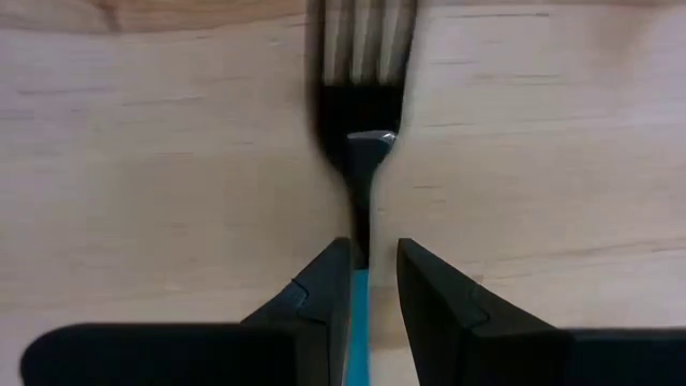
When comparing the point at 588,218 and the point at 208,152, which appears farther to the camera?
the point at 588,218

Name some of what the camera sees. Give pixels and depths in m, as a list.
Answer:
- fork (364, 128): 0.095 m

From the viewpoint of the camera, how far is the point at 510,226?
0.385ft

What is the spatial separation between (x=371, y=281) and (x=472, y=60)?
0.073 metres

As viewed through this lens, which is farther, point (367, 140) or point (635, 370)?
point (367, 140)

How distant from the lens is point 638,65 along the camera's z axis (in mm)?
102

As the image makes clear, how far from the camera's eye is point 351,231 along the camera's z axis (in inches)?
4.25

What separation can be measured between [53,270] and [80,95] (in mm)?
52

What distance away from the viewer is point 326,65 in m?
0.088

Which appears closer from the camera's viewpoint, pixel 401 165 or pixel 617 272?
pixel 401 165

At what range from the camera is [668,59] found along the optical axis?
0.337ft

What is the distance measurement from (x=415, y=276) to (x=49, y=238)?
3.91 inches

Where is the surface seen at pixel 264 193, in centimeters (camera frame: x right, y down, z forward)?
(-2.3, -0.1, 9.9)

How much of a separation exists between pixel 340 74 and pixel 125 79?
0.052m

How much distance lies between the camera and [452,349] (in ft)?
0.211

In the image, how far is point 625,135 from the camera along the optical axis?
11.1 centimetres

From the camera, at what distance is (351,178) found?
0.329 ft

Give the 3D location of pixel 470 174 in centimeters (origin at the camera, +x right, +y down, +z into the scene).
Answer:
(3.8, -0.7, 10.7)
